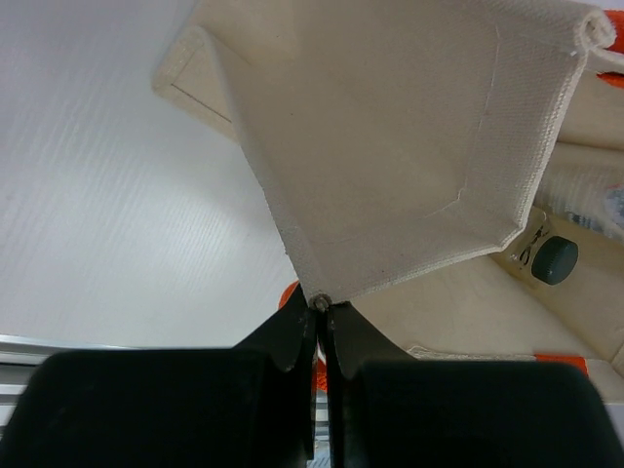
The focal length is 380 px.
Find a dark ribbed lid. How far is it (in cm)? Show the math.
Position in the image: (558, 255)
Opposite edges: (544, 282), (565, 239)
Apparent span = √((565 - 544)² + (282 - 239)²) = 48 px
Physical span ≈ 3.5 cm
Distance from the camera = focal length × physical span / apparent span = 380 × 3.5 / 48 = 27.7 cm
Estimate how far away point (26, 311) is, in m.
0.268
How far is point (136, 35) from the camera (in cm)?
23.5
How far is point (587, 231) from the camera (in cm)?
28.1
